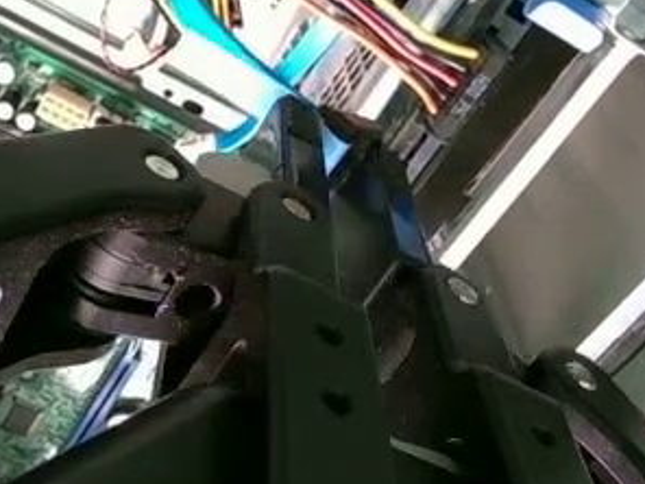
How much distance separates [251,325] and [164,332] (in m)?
0.02

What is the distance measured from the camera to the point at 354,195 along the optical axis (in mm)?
149

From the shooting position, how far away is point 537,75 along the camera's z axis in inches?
7.80

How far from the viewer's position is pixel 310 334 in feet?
0.30

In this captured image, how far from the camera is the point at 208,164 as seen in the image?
0.443 ft

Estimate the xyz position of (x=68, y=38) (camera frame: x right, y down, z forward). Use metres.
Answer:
(-0.100, -0.080, 0.334)

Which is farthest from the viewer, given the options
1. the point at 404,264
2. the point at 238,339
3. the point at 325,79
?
the point at 325,79

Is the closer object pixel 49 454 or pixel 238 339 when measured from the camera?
pixel 238 339

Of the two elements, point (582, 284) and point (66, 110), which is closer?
point (582, 284)

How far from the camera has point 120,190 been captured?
4.00 inches

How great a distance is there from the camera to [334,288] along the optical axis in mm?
106

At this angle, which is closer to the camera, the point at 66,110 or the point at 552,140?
the point at 552,140

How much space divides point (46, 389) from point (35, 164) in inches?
13.72

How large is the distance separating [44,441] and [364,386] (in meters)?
0.39

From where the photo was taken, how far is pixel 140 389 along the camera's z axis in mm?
423

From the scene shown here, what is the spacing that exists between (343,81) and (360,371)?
15.7 centimetres

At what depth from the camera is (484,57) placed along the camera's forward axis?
0.19 m

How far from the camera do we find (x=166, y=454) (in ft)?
0.25

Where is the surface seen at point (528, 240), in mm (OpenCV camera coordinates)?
(74, 0, 318)

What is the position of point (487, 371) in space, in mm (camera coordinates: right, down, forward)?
(19, 15, 103)

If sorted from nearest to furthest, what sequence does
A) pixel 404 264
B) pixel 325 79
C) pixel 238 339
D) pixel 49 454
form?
pixel 238 339
pixel 404 264
pixel 325 79
pixel 49 454

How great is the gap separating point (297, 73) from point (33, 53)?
11.8 centimetres
